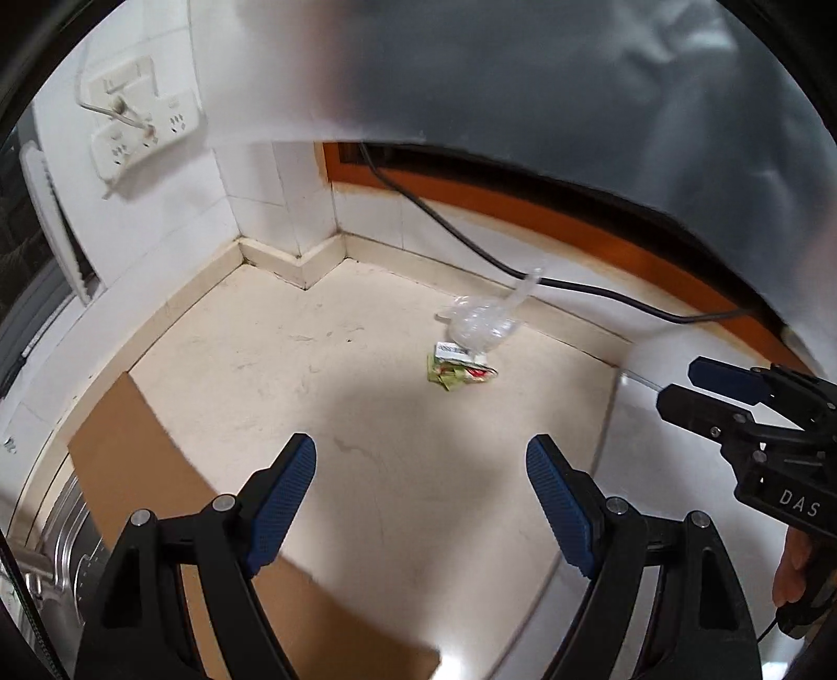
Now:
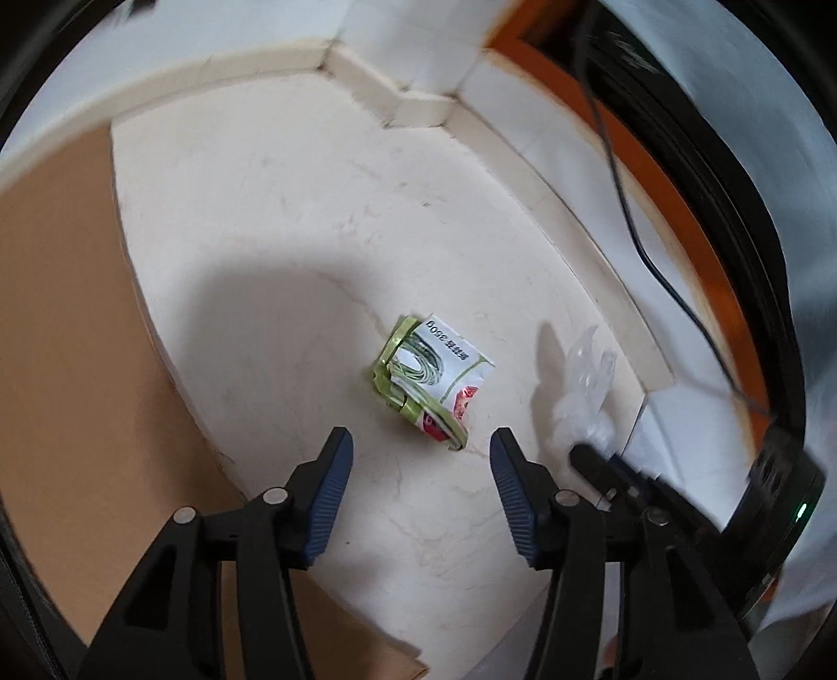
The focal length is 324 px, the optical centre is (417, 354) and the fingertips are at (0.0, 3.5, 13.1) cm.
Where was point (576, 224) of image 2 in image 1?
[469, 275]
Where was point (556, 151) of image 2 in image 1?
[420, 231]
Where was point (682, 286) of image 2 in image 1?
[576, 268]
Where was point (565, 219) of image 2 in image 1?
[461, 276]
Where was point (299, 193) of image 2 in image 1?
[270, 377]
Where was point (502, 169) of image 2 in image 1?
[401, 266]
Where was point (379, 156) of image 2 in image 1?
[307, 319]
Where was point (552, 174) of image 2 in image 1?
[429, 249]
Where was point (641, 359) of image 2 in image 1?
[590, 344]
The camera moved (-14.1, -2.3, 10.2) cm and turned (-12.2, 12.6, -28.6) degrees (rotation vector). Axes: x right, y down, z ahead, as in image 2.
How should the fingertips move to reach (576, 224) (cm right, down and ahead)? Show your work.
Same point in image 1: (469, 275)
Lens distortion: too large to triangulate
Estimated depth ≈ 24.7 cm
Right of the camera ≈ 14.2 cm
Down from the camera ≈ -11.7 cm
Offset = (right, down, depth) − fingertips = (14.2, -11.7, 24.7) − (0.0, 3.5, 13.1) = (14.2, -15.2, 11.6) cm
Is that point where the fingertips would close? no
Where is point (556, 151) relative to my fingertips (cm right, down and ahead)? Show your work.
Same point in image 1: (420, 231)
Lens distortion: too large to triangulate
Estimated depth ≈ 22.2 cm
Right of the camera ≈ 12.2 cm
Down from the camera ≈ -17.7 cm
Offset = (right, down, depth) − fingertips = (12.2, -17.7, 22.2) − (0.0, 3.5, 13.1) = (12.2, -21.2, 9.1) cm
Is that point where the fingertips would close? no
